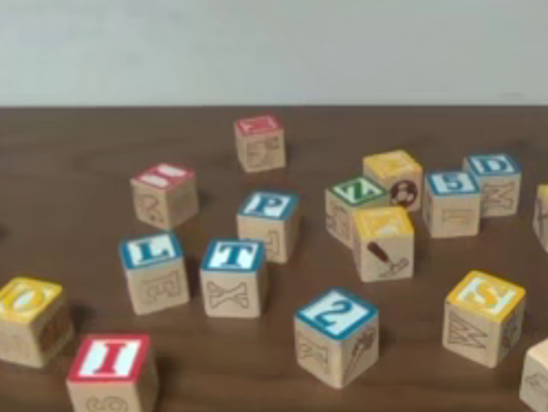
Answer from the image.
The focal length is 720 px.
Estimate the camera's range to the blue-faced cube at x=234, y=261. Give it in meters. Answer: Maybe 0.375m.
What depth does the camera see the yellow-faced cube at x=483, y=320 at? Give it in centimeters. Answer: Close to 33.7cm.
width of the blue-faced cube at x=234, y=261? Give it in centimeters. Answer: Approximately 3.4cm.
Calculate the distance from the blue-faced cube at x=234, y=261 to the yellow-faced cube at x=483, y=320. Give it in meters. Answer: I get 0.131m.
